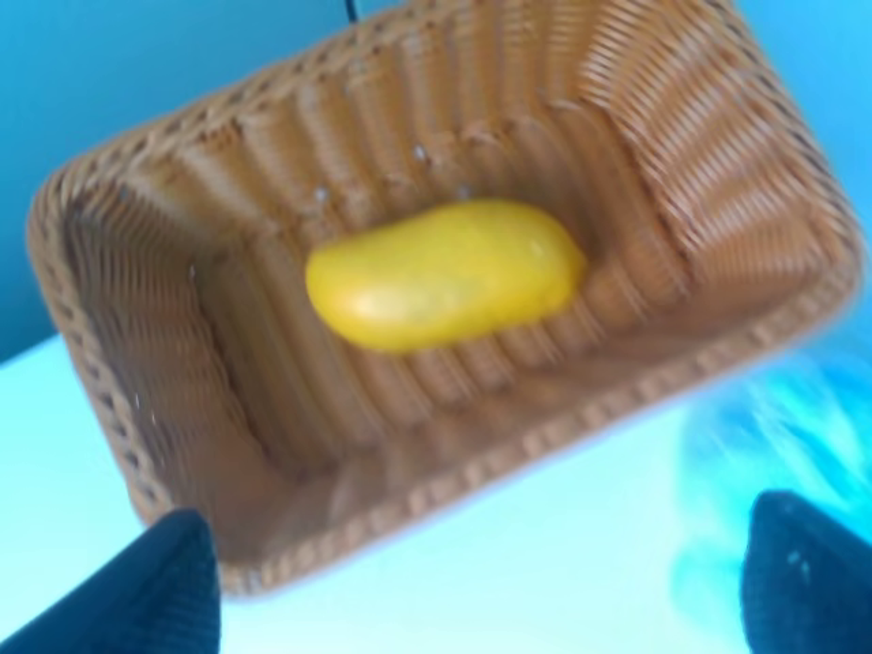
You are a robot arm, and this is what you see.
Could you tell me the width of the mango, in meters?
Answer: 0.063
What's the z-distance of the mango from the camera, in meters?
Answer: 0.378
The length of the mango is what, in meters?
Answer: 0.126
